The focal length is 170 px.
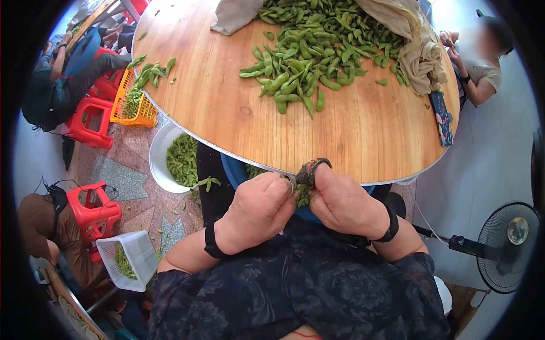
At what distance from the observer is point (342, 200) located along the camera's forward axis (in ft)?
0.614

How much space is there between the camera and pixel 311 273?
20.3 centimetres

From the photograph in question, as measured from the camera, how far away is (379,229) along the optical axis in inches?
7.86

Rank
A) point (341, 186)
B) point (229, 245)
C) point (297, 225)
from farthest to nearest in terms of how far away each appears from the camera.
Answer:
point (297, 225)
point (229, 245)
point (341, 186)

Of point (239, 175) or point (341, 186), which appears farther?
point (239, 175)

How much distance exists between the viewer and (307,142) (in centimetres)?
26.6

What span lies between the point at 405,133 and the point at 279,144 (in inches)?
10.54

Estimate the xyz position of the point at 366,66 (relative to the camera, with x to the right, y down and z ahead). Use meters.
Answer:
(0.183, -0.221, 0.280)

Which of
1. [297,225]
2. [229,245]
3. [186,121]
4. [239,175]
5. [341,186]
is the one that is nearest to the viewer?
[341,186]

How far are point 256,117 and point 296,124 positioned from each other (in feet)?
0.205

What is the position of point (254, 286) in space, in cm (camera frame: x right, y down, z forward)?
(-3.1, 14.3, 18.2)

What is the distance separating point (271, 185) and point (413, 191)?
1.442 metres

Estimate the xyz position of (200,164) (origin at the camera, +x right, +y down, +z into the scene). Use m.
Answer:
(-0.211, -0.020, 0.434)

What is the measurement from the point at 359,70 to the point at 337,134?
0.487 feet

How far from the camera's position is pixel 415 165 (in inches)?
11.32

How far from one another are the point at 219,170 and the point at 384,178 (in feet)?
1.210

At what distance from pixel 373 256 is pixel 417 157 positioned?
0.228 meters

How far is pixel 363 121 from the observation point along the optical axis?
276mm

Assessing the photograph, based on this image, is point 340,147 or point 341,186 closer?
point 341,186

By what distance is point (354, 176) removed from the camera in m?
0.273

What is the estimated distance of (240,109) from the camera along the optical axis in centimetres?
25.5

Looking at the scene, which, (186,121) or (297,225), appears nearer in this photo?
(186,121)

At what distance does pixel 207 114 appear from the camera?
250 mm
